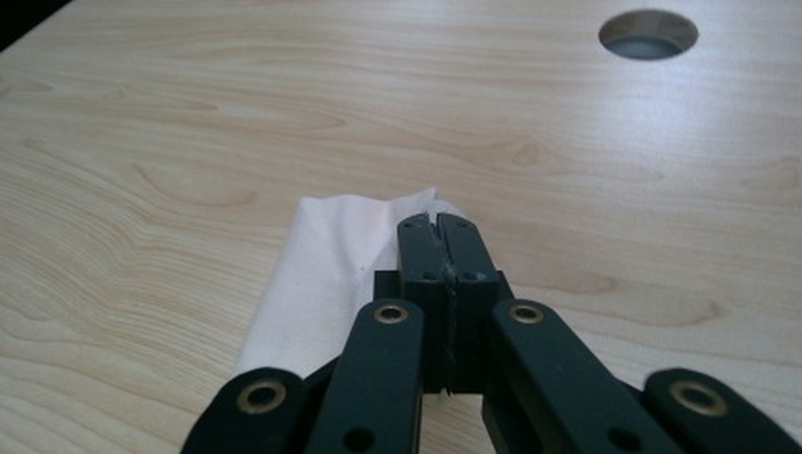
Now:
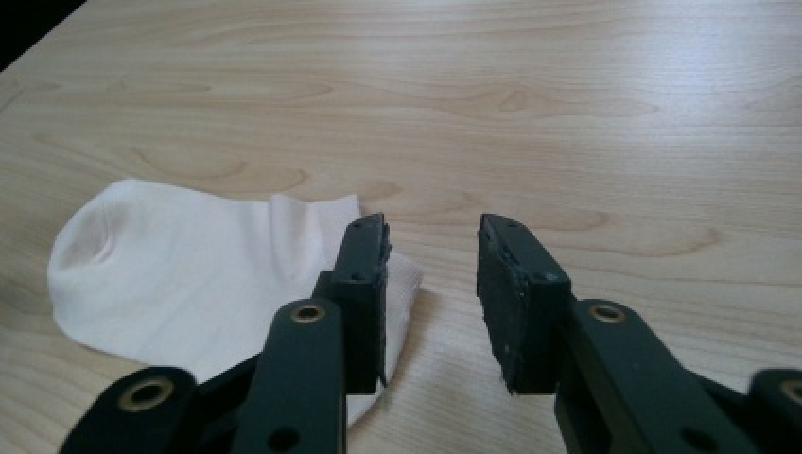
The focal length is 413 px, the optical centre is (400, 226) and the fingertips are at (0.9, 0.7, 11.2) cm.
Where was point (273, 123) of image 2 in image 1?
[283, 153]
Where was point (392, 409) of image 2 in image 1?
out of view
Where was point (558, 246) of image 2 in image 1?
[569, 308]
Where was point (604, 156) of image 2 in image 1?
[613, 220]
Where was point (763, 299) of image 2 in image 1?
[760, 376]
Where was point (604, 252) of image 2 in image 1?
[613, 318]
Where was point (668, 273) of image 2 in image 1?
[673, 343]
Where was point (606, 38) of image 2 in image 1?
[613, 99]
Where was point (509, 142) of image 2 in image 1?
[523, 197]
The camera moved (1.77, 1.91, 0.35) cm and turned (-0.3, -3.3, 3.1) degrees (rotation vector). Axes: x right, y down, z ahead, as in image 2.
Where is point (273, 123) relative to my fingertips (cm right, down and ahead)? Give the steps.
Match in image 1: (283, 153)
Lens distortion: small
Corrected for the turn = (283, 153) rotated by (0.3, 3.3, -3.1) degrees = (304, 158)
Shift in y = 158 - 123 = 35 px
Pixels from centre = 158 - 226 = -68 px
Depth = (focal length * move down - pixels from centre * move ahead) / shift = (413 * 1.91 - (-68) * 0.35) / 35 = (788.83 - (-23.8)) / 35 = 812.63 / 35 = 23.2 cm
Right of the camera = (x - centre x) * depth / focal length = (273 - 400) * 23.2 / 413 = -7.1 cm
Down from the camera = (y - centre y) * depth / focal length = (123 - 226) * 23.2 / 413 = -5.8 cm
From the fingertips = (right, down, depth) - fingertips = (-7.1, -5.8, 23.2) - (0.9, 0.7, 11.2) = (-8.0, -6.5, 12.0) cm
Between the fingers? no
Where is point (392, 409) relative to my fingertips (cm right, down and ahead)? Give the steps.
Match in image 1: out of view, so can't triangulate
Depth ≈ 13.1 cm
Right of the camera = (x - centre x) * depth / focal length = (392 - 400) * 13.1 / 413 = -0.3 cm
Down from the camera = (y - centre y) * depth / focal length = (409 - 226) * 13.1 / 413 = 5.8 cm
From the fingertips = (right, down, depth) - fingertips = (-0.3, 5.8, 13.1) - (0.9, 0.7, 11.2) = (-1.2, 5.1, 1.9) cm
Between the fingers? no
